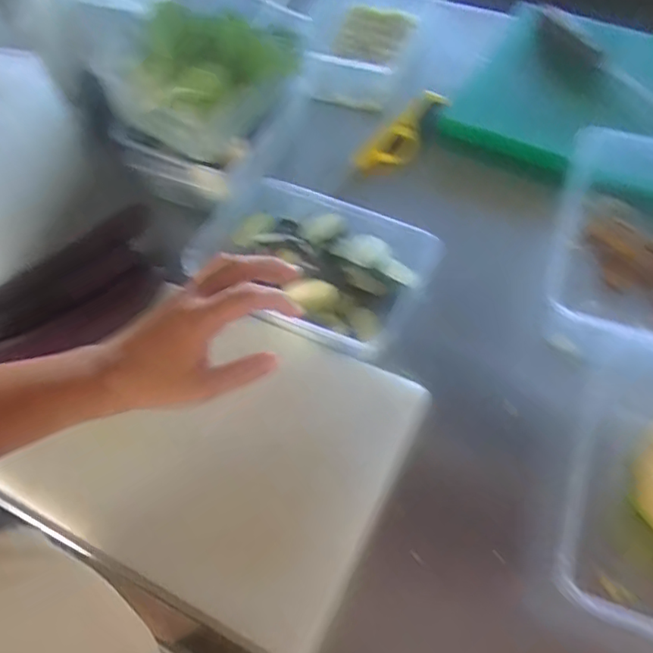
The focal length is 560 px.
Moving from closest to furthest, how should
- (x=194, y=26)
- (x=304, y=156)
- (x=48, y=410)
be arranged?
(x=48, y=410)
(x=194, y=26)
(x=304, y=156)

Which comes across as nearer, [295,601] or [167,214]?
[295,601]

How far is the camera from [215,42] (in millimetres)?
544

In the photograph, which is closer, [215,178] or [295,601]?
[295,601]

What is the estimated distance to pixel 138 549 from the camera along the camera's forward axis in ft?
1.547

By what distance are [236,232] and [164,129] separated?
0.127 m

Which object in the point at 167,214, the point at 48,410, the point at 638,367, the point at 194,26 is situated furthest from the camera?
the point at 167,214

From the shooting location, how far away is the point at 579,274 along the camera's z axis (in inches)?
23.68

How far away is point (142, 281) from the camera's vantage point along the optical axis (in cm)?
57.2

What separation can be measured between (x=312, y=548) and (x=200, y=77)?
461 millimetres

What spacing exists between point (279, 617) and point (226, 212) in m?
0.391

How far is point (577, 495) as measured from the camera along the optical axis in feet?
1.390

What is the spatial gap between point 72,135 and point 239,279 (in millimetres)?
483

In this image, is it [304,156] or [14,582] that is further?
[304,156]

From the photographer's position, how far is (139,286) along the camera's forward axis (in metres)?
0.573

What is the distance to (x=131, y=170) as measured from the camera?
594 mm

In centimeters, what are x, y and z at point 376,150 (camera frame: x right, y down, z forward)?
(6.1, -21.2, 67.0)

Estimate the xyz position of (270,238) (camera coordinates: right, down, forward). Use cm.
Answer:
(-5.9, -9.3, 58.7)

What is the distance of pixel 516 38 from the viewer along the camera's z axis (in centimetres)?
74.7

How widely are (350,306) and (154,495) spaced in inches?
10.11

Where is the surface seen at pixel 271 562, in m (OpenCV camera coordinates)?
(-0.049, 0.209, 0.493)

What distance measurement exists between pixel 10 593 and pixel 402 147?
0.623 m

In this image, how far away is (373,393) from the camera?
1.668 feet
